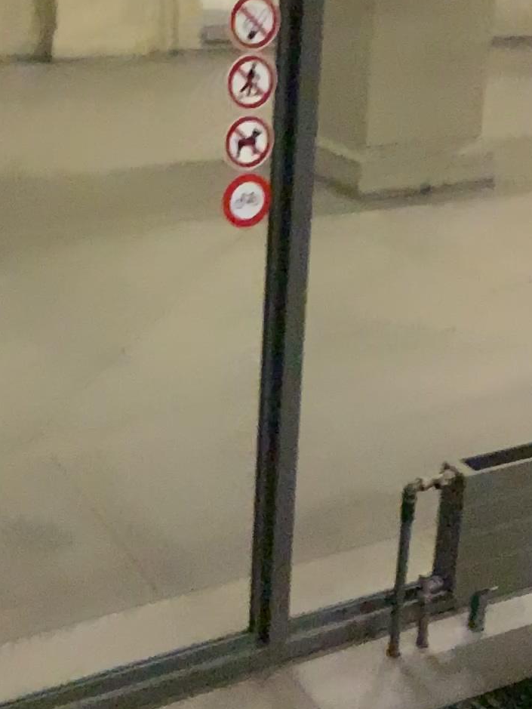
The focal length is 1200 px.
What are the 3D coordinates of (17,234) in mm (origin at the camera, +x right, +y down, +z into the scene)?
(-1028, -496, 4931)

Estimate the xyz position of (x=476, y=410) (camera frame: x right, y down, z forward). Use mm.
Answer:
(621, 160, 3602)

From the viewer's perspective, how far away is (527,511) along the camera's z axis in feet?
8.39

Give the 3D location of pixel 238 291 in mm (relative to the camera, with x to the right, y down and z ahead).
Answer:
(-101, -237, 4476)

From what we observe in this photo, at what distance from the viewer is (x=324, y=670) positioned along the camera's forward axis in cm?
245

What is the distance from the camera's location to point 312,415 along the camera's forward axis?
348 centimetres

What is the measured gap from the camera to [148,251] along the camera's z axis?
484cm

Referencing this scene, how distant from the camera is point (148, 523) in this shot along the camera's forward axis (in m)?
2.97

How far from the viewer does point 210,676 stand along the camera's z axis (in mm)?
2399

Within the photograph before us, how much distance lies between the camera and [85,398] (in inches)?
141

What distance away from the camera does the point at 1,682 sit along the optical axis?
2350 mm

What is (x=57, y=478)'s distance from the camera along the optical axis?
124 inches

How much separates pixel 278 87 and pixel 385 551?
1.28 meters
